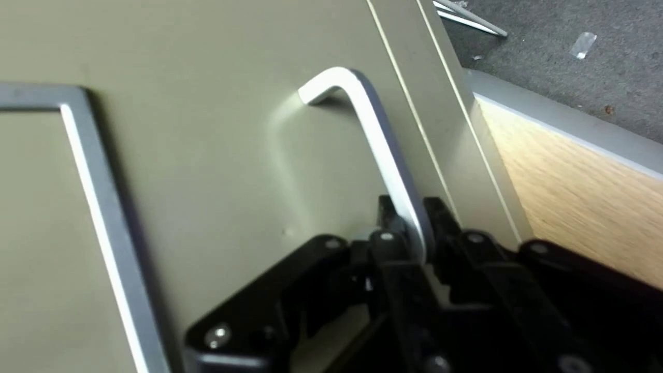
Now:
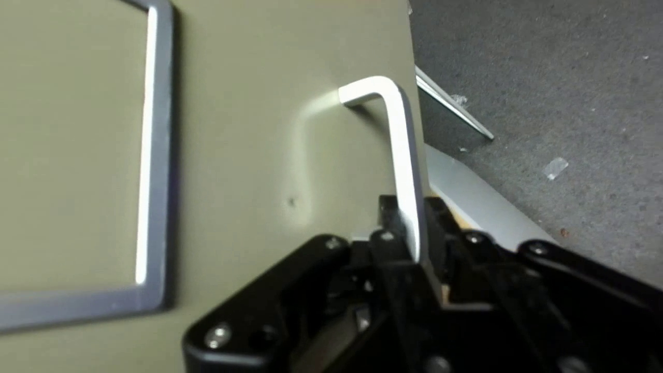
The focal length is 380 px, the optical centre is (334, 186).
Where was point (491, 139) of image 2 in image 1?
[505, 36]
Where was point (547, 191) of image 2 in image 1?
[580, 72]
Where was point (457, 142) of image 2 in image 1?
[468, 52]
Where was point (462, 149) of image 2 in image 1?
[476, 57]
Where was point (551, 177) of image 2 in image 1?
[581, 56]
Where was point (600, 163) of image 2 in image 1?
[632, 24]
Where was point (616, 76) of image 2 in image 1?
out of view
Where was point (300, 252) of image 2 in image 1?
on the gripper
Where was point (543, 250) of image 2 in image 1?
on the gripper
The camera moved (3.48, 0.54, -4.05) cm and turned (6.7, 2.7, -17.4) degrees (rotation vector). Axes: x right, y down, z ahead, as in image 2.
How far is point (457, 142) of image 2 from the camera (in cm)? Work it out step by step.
Same point in image 1: (468, 52)
Lens distortion: small
Without the rotation = (468, 52) rotated by (-6.7, -2.7, 17.4) degrees = (471, 142)
Shift in x = 471 − 457 = 14 px
Pixels from centre = 471 − 334 = 137 px
Depth = (focal length × move right − pixels from centre × move ahead) / shift = (380 × 3.48 − 137 × (-4.05)) / 14 = (1322.4 − (-554.85)) / 14 = 1877.25 / 14 = 134.1 cm
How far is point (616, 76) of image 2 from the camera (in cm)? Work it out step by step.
Same point in image 1: out of view, so can't triangulate
Depth ≈ 110.8 cm
